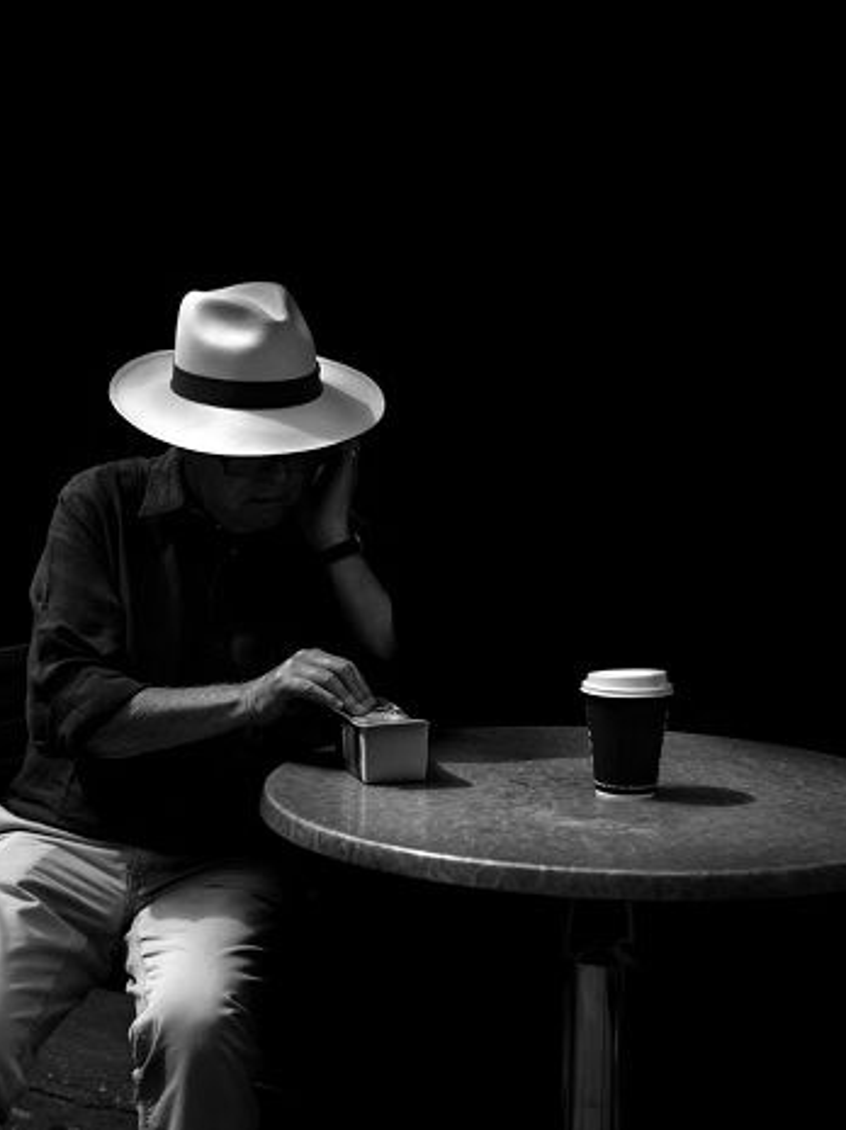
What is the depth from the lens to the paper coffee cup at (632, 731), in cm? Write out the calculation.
Edge pixels: (626, 668), (626, 796)
Physical size parallel to the image plane ≈ 16.4 cm
Size in the image = 796 - 668 = 128 px
Focal length ≈ 1720 px
Depth = focal length · physical size / size in the image = 1720 · 16.4 / 128 = 220.4 cm
